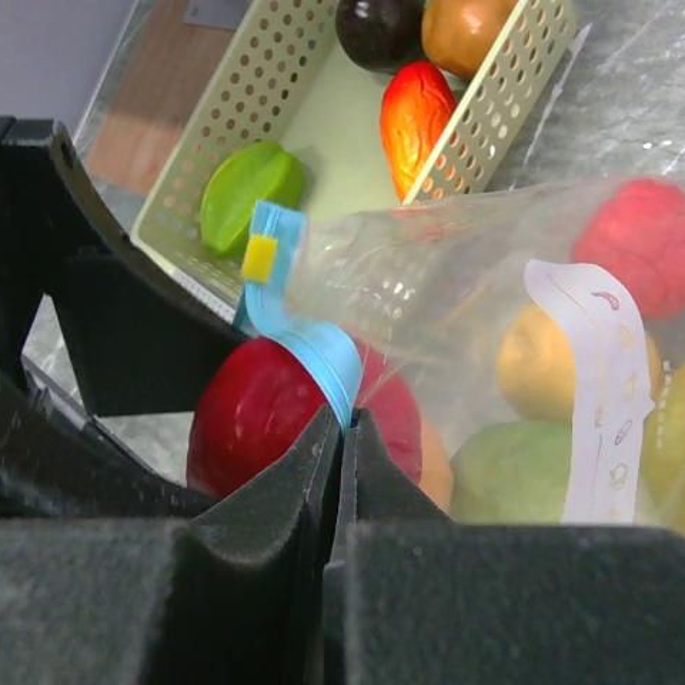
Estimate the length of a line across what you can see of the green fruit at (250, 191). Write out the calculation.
Real size ≈ 9.3 cm
Endpoints: (200, 234), (293, 156)
Size in the image = sqrt((293 - 200)^2 + (234 - 156)^2) = 121 px
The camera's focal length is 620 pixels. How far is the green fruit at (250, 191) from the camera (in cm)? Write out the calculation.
Depth = focal length * real size / size in the image = 620 * 9.3 / 121 = 47.7 cm
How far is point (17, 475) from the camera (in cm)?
11.1
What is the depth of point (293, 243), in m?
0.201
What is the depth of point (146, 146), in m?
0.591
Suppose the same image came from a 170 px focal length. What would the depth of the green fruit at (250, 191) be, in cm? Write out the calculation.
Depth = focal length * real size / size in the image = 170 * 9.3 / 121 = 13.1 cm
